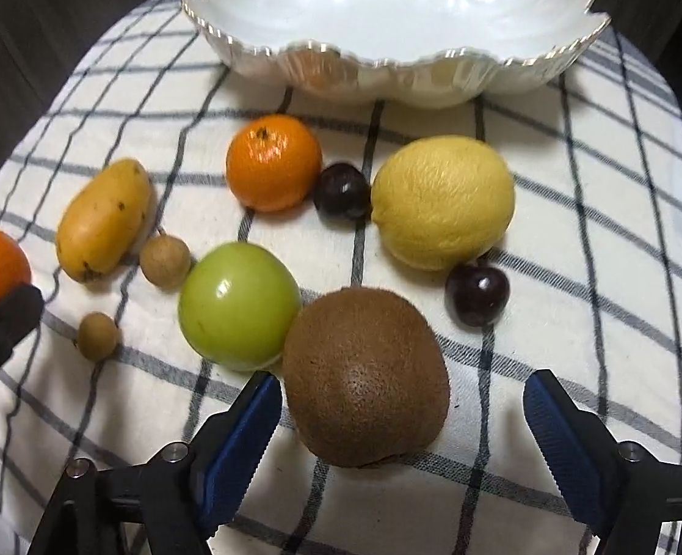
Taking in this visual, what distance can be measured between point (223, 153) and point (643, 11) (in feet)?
2.74

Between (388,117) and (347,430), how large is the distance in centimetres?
17.4

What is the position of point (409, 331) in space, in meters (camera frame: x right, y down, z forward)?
(0.021, 0.017, 0.116)

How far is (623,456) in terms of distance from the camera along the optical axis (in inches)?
2.20

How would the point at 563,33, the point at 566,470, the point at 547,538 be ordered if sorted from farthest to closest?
the point at 563,33 → the point at 547,538 → the point at 566,470

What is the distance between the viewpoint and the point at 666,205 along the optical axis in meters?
0.17

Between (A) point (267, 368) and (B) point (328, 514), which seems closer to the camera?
(B) point (328, 514)

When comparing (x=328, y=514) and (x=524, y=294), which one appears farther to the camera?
(x=524, y=294)

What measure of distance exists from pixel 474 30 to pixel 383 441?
287mm

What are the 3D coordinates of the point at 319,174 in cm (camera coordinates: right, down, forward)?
(-1.1, -4.9, 17.5)

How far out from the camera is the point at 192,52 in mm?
256

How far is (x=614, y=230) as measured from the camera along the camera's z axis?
0.547 feet

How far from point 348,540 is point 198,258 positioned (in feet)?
0.48

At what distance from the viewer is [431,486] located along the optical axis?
132 mm

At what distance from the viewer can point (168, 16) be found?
294mm

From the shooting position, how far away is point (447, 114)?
0.21 metres

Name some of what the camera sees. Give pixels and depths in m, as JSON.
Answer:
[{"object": "lemon", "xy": [442, 201], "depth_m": 0.128}, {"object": "checked cloth", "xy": [580, 243], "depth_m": 0.166}, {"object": "brown kiwi", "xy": [366, 377], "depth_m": 0.108}, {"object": "green apple", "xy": [239, 305], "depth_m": 0.124}]

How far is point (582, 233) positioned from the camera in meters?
0.17
